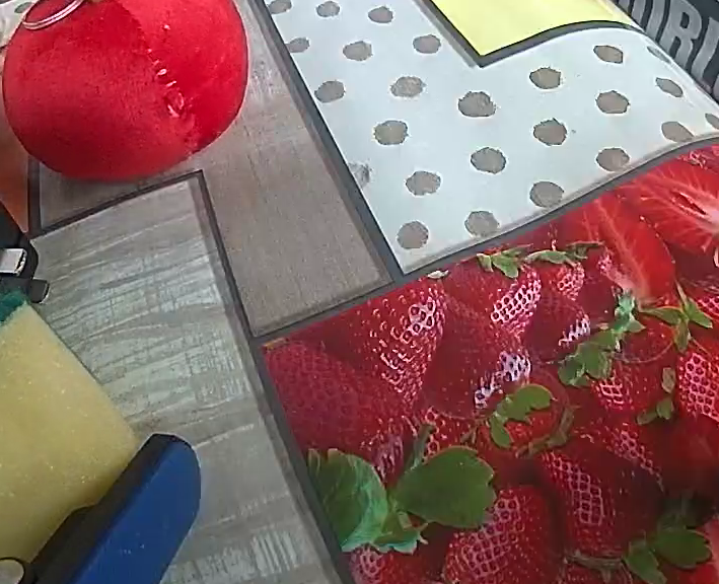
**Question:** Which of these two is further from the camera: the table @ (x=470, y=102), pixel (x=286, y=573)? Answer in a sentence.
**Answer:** My answer is the table @ (x=470, y=102).

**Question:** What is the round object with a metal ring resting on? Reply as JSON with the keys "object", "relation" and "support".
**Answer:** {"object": "round red plush object with a metal ring", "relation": "on", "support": "patterned table covering"}

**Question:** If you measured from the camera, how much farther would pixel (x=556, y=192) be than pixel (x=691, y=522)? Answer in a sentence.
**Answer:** The gap is 4.3 cm.

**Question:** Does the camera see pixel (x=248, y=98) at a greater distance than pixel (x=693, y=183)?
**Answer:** yes

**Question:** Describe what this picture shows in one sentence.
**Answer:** A red plush ball-like object with a metal ring, a yellow sponge-like item and a blue and black object are seen on a surface printed with strawberries, dots and wood-like panels.

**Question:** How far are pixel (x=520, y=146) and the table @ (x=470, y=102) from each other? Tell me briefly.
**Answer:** Around 2.1 cm, point to point.

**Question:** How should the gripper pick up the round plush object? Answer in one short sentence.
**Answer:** Close the jaws gently around its sides, since it looks soft and can be squeezed.

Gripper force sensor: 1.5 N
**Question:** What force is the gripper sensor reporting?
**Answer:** 1.5 N

